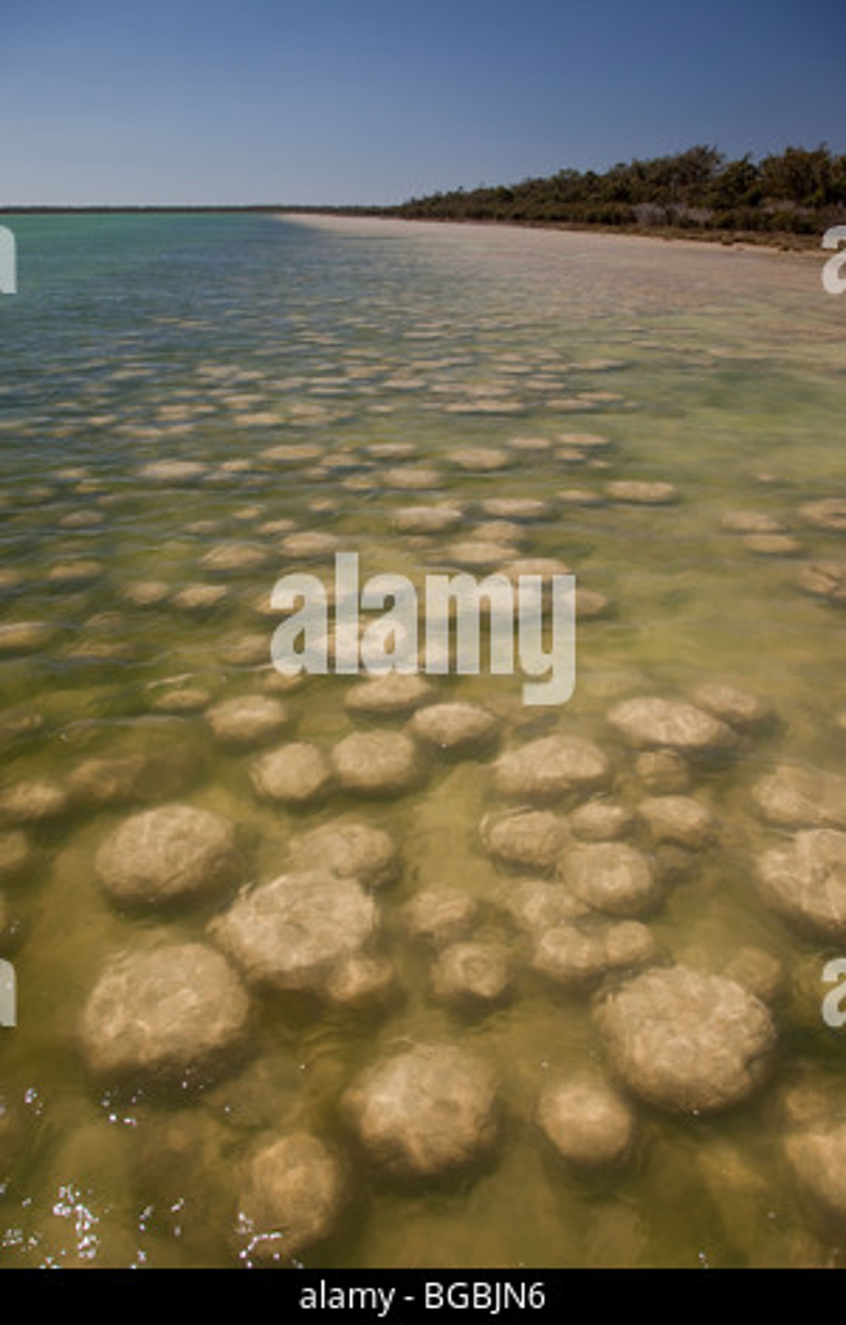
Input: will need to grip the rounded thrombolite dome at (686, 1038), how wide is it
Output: roughly 0.70 m
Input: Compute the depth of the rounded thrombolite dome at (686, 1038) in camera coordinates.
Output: roughly 3.65 m
